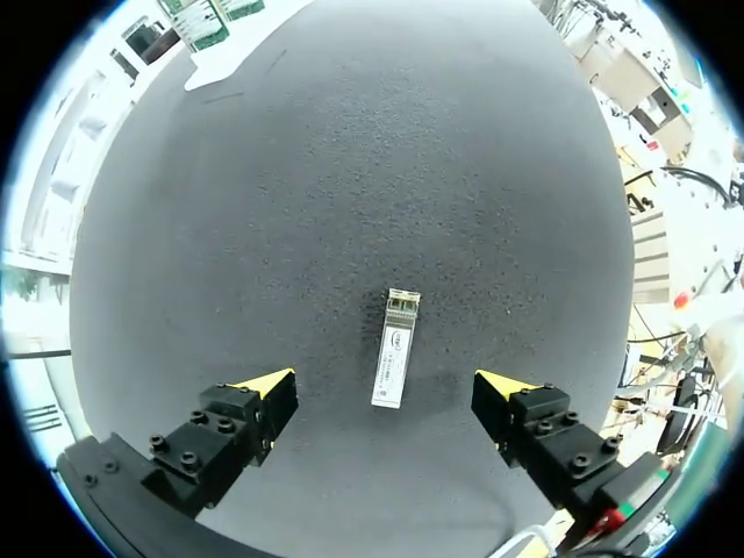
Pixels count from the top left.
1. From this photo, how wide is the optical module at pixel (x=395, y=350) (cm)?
1.4 centimeters
